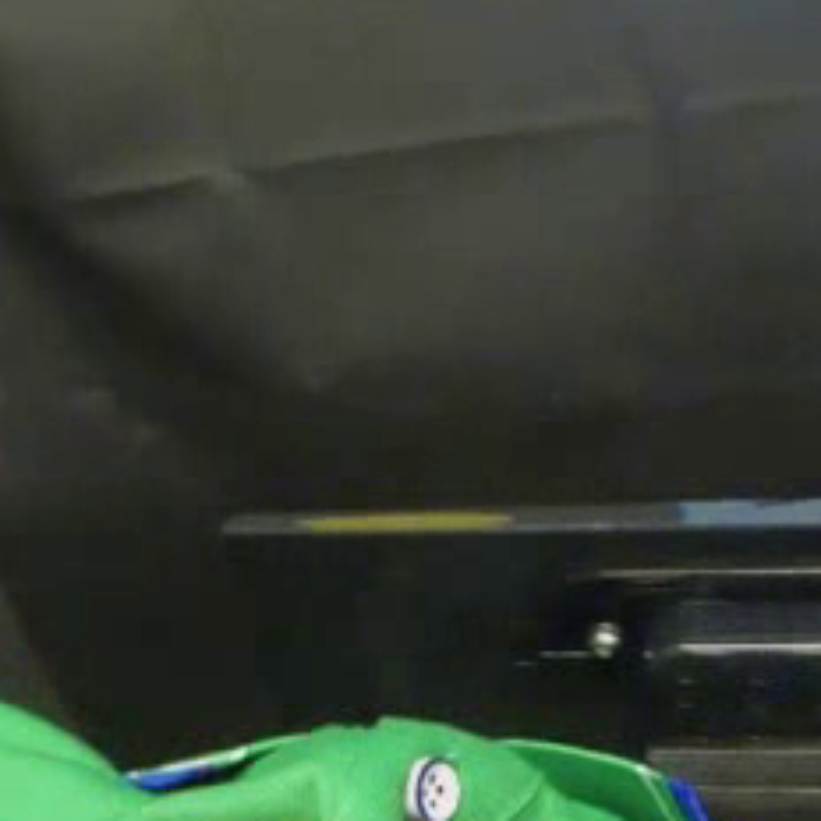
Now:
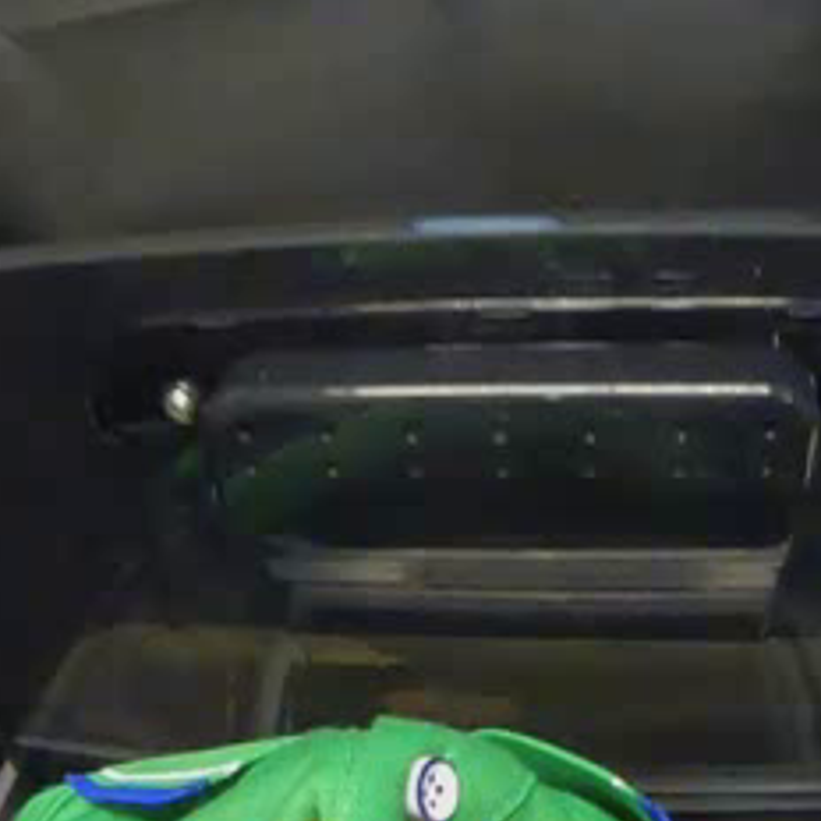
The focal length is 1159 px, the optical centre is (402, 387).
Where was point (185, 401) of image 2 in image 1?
[609, 637]
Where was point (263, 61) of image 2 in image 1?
[499, 205]
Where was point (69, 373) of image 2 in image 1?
[519, 611]
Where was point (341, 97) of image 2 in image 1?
[574, 241]
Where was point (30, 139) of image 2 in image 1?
[263, 271]
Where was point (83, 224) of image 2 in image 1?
[313, 354]
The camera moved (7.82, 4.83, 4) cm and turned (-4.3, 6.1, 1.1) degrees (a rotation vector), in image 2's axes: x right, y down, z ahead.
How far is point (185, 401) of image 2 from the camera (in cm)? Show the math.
In image 1: (609, 637)
Lens distortion: too large to triangulate
Estimated depth ≈ 26.4 cm
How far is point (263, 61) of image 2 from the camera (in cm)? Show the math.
In image 1: (499, 205)
Lens distortion: too large to triangulate
Estimated depth ≈ 79.5 cm
